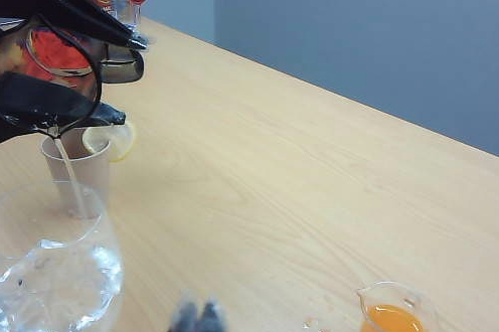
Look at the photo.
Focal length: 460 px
How much does the wrist need to advance for the fingertips to be even with the smoky grey measuring cup at (41, 79)? Report lengths in inches.
6.5
How far sideways must you move the gripper to be aligned with the smoky grey measuring cup at (41, 79)? Report lengths in inches.
4.1 to the left
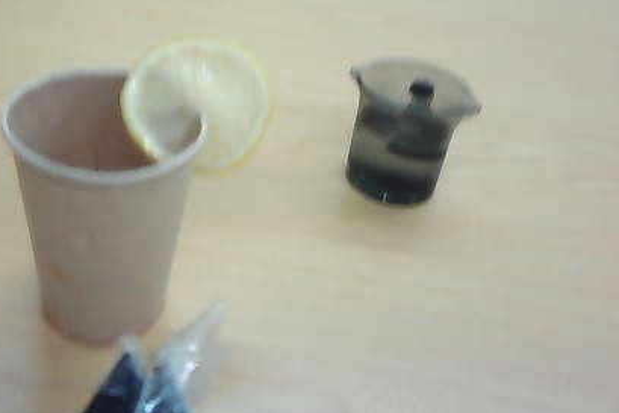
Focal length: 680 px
How much does the wrist need to advance for the fingertips to be even with the lemon slice? Report lengths in inches.
6.7
How far sideways must you move the gripper to be aligned with the coconut rum? Report lengths in inches.
4.2 to the right
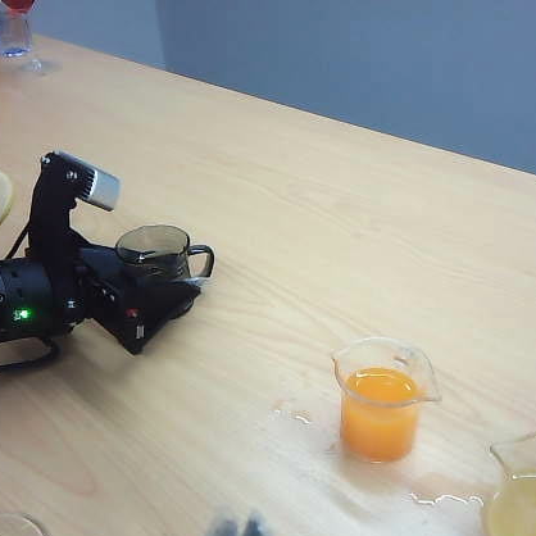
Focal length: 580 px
How much does the wrist need to advance for the fingertips to be even with the measuring cup at (153, 251)? Report lengths in inches.
13.6
How far sideways must you move the gripper to be aligned with the measuring cup at (153, 251)? Report lengths in inches.
4.3 to the left
